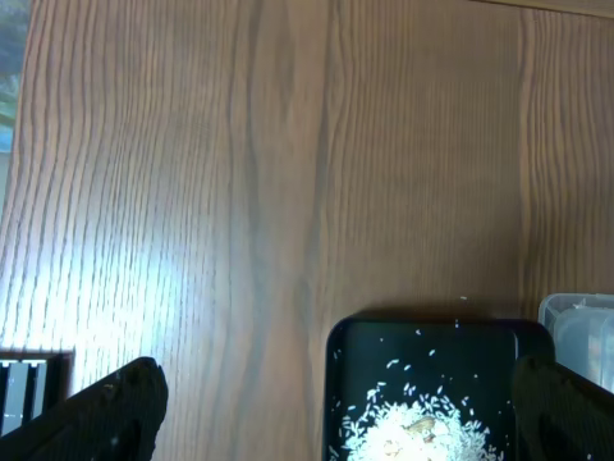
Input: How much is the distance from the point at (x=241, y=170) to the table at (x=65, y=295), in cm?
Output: 17.6
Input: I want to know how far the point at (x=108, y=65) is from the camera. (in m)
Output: 0.375
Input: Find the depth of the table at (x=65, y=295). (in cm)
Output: 35.3
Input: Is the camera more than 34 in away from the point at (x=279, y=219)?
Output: No
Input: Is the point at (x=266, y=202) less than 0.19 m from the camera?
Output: No
